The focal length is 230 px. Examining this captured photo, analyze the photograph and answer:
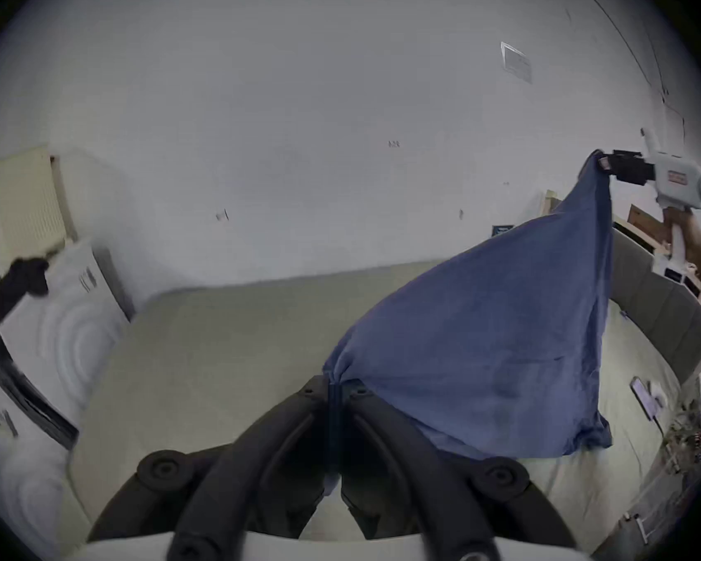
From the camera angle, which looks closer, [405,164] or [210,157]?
[210,157]

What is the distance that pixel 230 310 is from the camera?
70.5cm

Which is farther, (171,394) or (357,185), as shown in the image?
(357,185)

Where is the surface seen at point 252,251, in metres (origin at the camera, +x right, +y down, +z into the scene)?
(-0.372, -0.113, 0.838)

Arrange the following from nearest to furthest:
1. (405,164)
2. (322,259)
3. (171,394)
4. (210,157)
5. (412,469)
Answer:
(412,469) → (171,394) → (210,157) → (405,164) → (322,259)

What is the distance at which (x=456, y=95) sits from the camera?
2.165 feet

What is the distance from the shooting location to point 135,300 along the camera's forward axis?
81.1 cm

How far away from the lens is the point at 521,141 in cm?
79.4

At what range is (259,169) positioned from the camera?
0.694m

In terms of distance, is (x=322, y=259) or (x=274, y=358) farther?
(x=322, y=259)

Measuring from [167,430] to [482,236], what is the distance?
53.92 inches

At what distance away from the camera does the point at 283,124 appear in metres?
0.632

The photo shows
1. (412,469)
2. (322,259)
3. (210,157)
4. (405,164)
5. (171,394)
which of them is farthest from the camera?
(322,259)

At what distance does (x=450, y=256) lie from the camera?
1042mm

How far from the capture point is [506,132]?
0.764 m

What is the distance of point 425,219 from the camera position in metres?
0.919

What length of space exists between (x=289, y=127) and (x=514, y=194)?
1.060 m

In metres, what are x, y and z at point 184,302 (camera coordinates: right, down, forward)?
(-0.622, 0.083, 0.732)

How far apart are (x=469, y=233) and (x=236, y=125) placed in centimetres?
105.1

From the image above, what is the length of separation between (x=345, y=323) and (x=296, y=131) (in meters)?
0.631

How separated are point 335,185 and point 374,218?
0.197 m

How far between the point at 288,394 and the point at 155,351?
18.06 inches

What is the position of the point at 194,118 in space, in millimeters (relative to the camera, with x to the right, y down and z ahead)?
(-511, -544, 536)
